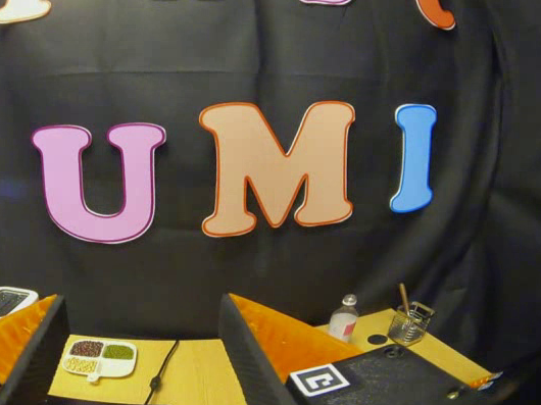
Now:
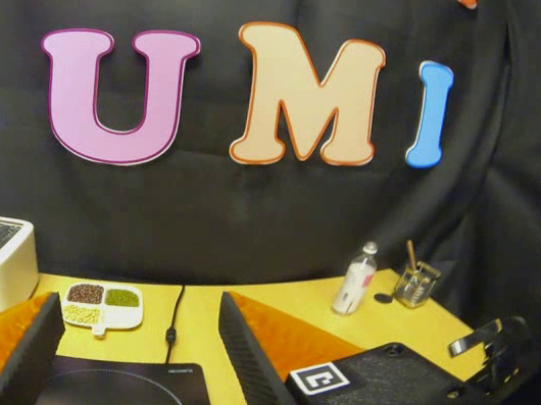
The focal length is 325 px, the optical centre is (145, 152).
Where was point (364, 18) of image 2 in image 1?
[330, 74]
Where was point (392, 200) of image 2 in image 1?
[382, 247]
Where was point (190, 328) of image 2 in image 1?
[176, 376]
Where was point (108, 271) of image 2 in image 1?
[108, 329]
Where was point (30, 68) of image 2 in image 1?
[25, 158]
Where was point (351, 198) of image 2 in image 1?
[335, 253]
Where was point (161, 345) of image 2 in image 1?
[145, 390]
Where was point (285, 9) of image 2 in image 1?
[245, 83]
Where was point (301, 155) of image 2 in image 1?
[274, 223]
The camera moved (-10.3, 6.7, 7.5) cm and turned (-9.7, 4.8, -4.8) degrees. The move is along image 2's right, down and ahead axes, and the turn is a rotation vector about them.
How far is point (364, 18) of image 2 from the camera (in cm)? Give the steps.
In image 1: (330, 74)
Lens distortion: too large to triangulate
Depth: about 52.4 cm
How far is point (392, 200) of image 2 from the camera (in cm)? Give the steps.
In image 1: (382, 247)
Lens distortion: too large to triangulate
Depth: about 61.3 cm
